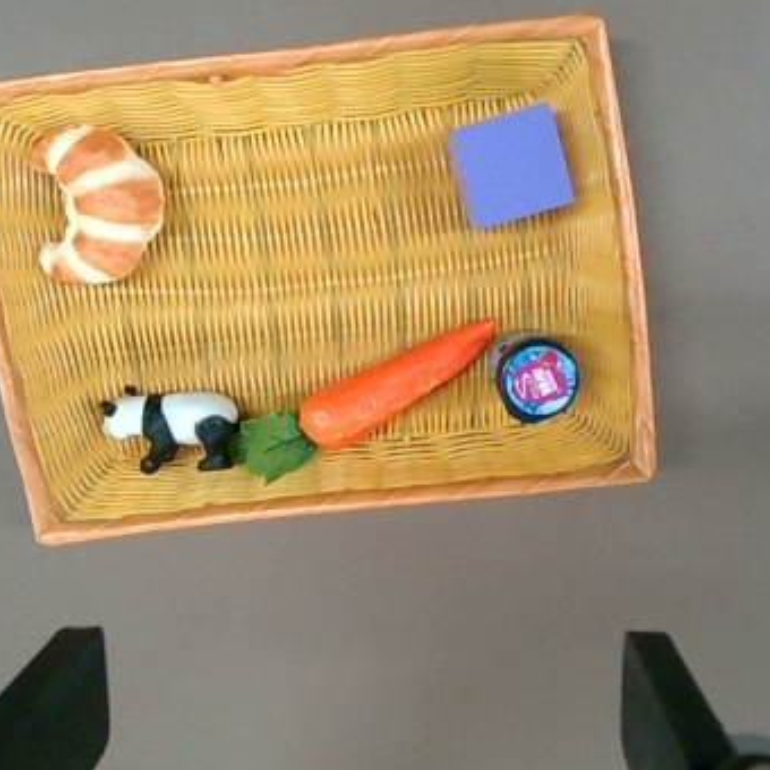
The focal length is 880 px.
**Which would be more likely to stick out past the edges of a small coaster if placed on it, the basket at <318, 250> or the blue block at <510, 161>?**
the basket

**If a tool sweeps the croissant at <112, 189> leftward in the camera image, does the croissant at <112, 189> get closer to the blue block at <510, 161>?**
no

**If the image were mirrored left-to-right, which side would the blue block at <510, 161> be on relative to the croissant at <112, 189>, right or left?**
left

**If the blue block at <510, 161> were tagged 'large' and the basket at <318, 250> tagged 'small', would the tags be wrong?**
yes

